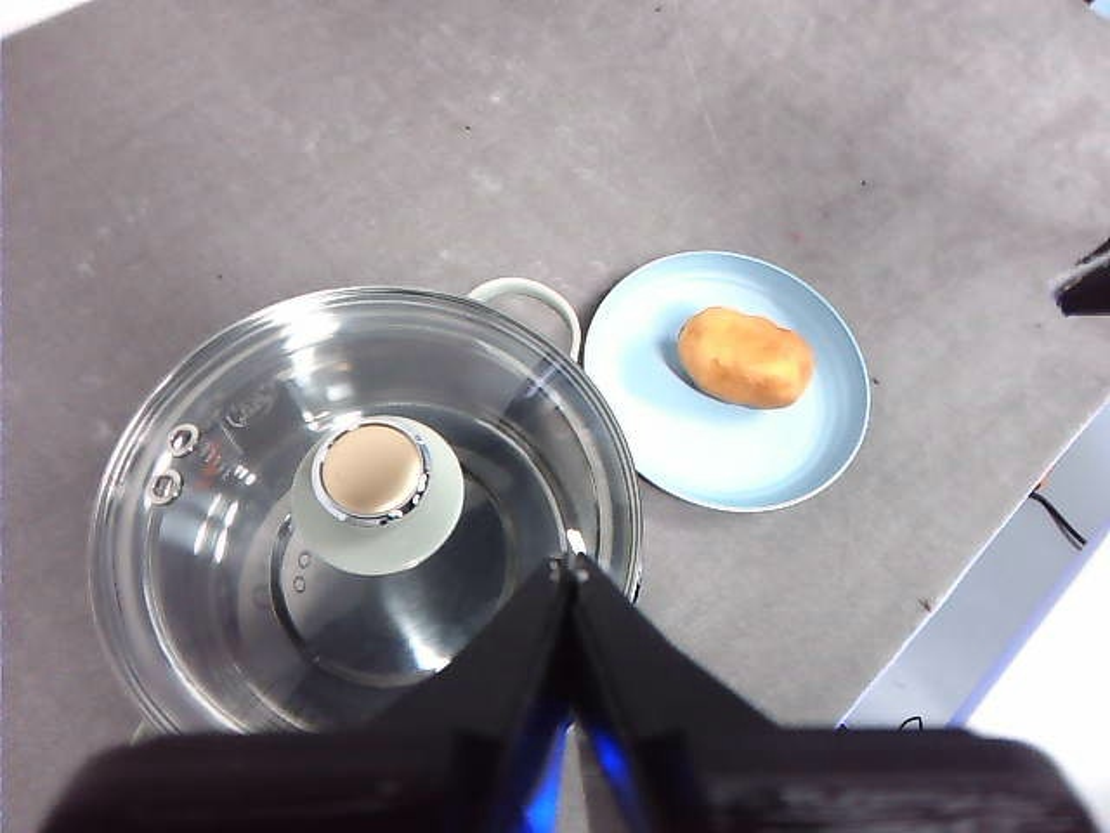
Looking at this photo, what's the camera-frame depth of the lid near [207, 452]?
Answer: 15.0 inches
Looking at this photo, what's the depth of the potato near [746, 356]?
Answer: 20.1 inches
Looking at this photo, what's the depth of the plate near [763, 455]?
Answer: 21.2 inches
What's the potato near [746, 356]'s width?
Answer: 2.4 inches
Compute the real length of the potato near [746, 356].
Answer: 3.6 inches
